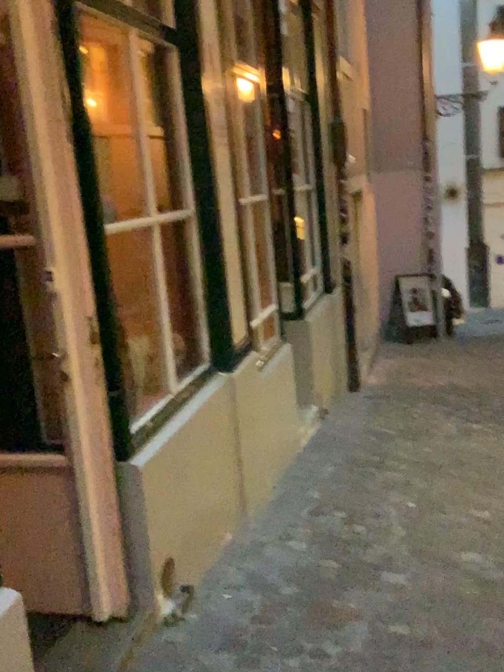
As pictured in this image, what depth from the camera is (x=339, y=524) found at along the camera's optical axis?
409cm

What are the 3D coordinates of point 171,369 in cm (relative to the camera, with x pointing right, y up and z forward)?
(-37, -15, 388)

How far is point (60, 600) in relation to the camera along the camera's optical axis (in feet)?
9.78

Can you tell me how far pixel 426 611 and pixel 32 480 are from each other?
1.51 metres

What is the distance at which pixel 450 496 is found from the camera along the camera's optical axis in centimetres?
443

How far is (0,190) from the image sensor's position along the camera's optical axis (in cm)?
283

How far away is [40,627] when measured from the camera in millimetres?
2913

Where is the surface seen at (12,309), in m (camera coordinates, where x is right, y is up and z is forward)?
(-0.83, 0.09, 2.93)

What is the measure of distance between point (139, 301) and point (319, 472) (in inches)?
65.3

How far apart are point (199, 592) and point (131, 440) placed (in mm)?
704

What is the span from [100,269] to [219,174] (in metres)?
1.30

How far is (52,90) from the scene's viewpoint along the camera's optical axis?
8.46 ft

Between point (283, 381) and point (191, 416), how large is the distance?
4.65 ft

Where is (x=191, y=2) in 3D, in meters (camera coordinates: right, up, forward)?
(-0.27, 1.49, 3.76)

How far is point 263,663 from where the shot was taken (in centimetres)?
273

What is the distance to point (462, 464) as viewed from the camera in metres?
4.95

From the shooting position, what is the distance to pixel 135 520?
9.62 ft

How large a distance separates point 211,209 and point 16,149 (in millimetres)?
1299
